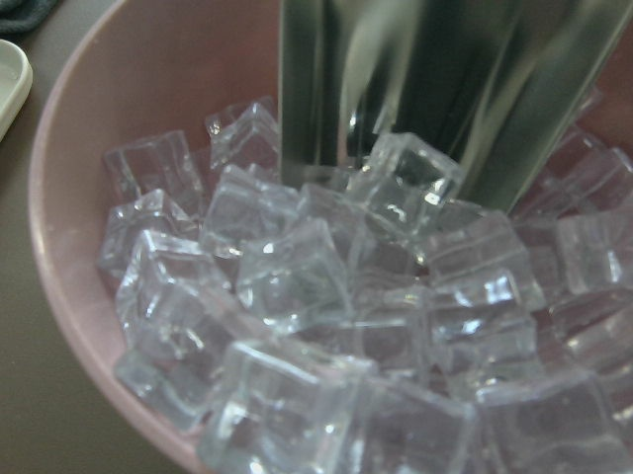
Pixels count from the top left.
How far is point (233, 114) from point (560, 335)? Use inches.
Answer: The estimated distance from point (560, 335) to point (233, 114) is 5.8 inches.
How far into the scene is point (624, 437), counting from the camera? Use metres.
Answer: The estimated depth of point (624, 437) from the camera is 0.105 metres.
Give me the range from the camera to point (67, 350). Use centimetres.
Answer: Measured from the camera, point (67, 350) is 19.8 centimetres away.
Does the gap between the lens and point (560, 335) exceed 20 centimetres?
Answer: no
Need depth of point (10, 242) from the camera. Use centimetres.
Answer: The distance between the lens and point (10, 242) is 22.3 centimetres.
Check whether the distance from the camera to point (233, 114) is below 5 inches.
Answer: no
